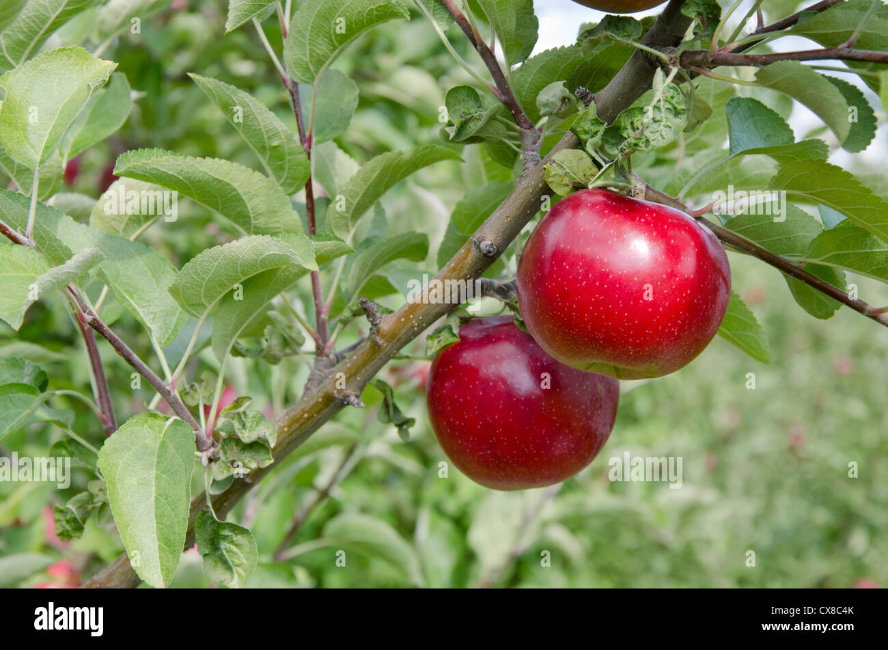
**Please give distance of the glossy red apple at (621, 285) from the green leaf at (216, 188). Give it in m. Reply in plain English.**
0.153 m

**whats closer to the camera the glossy red apple at (621, 285) or the thin twig at (310, 212)
Reply in plain English.**
The closer one is the glossy red apple.

**Can you tell how far the point at (584, 436) is from the camera (m)? Reply in plain English.**
About 0.458 m from the camera.

**What's the spatial distance between the thin twig at (310, 212) and the point at (876, 32) (m)? Reply in plain English.**
~0.228 m

**What depth does the camera see the green leaf at (216, 188) at (m)? Reply in plain English.**
I'd say 0.409 m.

